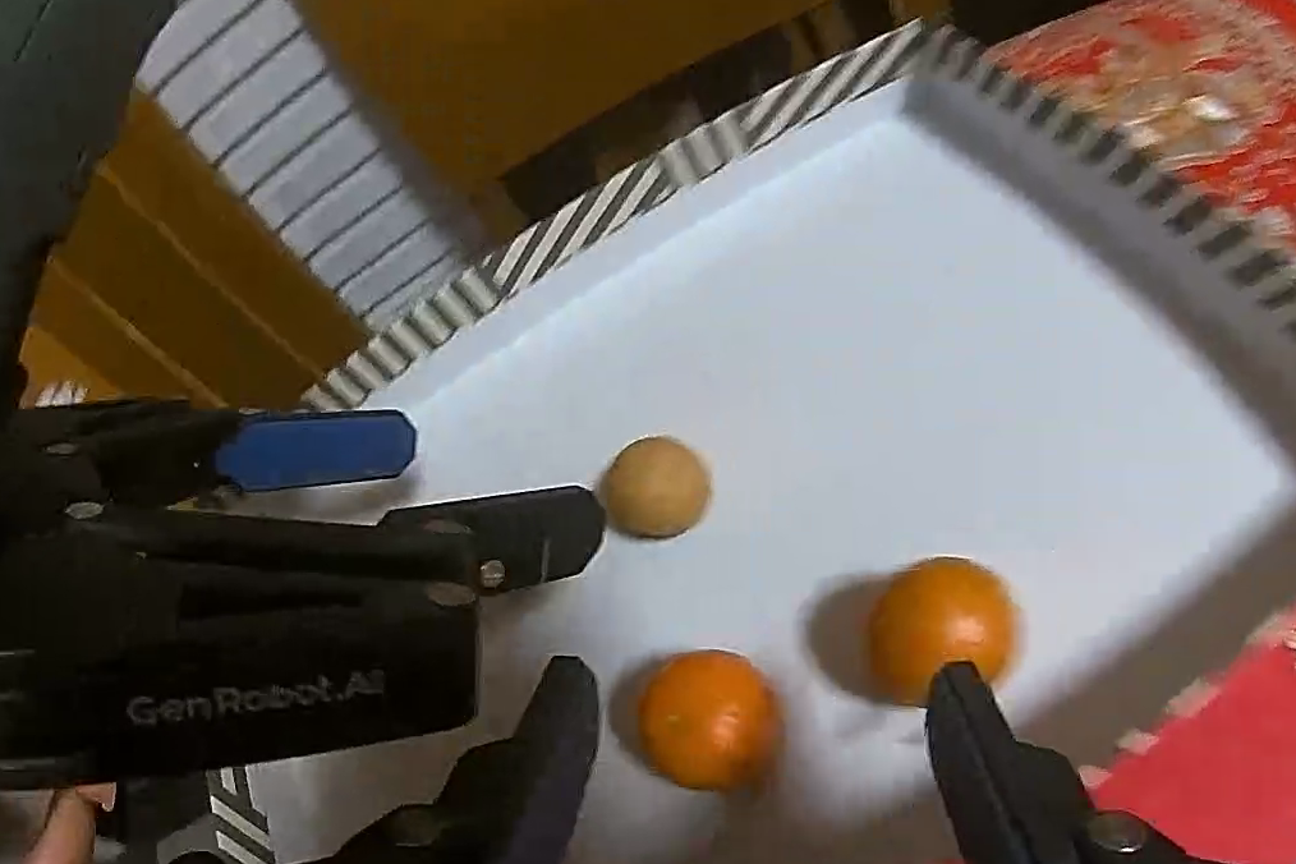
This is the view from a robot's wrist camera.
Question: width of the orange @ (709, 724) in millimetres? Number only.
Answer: 31

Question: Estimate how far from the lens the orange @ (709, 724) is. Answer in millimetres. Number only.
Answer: 158

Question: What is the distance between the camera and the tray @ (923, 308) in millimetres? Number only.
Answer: 226

